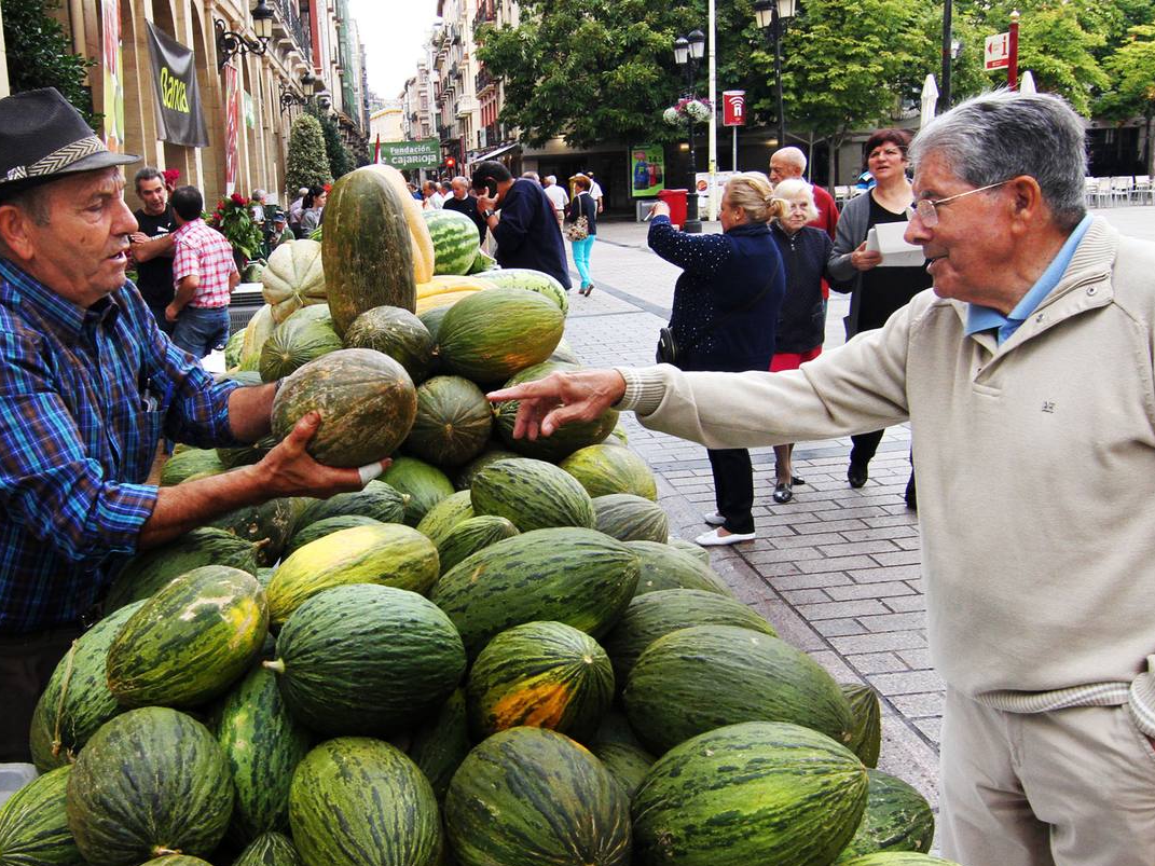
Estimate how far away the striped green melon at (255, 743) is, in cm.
191.9
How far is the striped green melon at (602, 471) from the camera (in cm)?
344.5
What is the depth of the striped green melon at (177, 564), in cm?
254.9
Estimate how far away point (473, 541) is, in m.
2.602
